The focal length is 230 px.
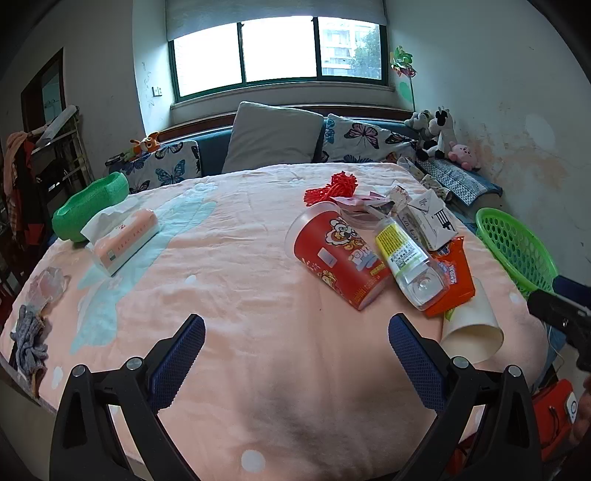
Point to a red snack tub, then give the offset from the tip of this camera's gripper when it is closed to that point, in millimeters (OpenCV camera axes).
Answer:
[338, 255], offset (46, -30, 106)

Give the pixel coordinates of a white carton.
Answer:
(430,218)

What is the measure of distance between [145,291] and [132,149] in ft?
4.697

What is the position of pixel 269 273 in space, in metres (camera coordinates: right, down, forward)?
(-0.034, 0.030, 0.305)

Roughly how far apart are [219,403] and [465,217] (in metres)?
1.263

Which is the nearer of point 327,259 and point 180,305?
point 327,259

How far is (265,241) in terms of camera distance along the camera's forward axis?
1.196 feet

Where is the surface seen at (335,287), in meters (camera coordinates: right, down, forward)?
(0.045, 0.040, 0.248)

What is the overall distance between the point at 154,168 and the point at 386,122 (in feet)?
4.968

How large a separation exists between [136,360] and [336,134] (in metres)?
1.346

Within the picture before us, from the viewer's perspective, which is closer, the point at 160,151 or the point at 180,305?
the point at 180,305

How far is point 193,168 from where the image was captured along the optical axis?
1.203 m

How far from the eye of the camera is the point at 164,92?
4.502 feet

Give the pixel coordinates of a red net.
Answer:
[332,189]

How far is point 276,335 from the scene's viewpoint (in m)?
0.231

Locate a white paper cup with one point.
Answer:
(473, 329)

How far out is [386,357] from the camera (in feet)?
0.655

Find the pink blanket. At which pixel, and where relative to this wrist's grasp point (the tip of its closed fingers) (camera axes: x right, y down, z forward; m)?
[240,259], offset (-0.080, -0.023, 0.202)

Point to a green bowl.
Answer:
(89, 205)

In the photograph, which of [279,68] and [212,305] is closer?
[212,305]

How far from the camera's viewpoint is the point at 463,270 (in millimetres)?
196

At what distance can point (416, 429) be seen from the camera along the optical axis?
0.135 m

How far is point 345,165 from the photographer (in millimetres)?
611
